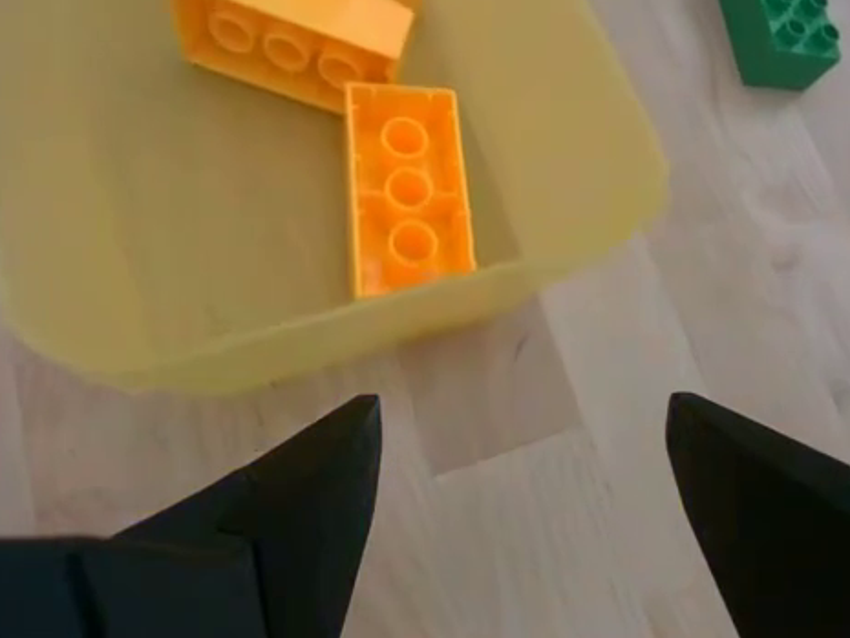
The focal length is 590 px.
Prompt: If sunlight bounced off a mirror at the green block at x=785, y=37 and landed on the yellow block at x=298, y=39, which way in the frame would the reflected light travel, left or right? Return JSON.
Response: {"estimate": "left"}

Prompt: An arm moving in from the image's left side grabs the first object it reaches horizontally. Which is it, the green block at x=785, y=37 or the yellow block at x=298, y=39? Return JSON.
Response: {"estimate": "the yellow block"}

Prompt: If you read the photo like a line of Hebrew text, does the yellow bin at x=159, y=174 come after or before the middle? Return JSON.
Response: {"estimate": "after"}

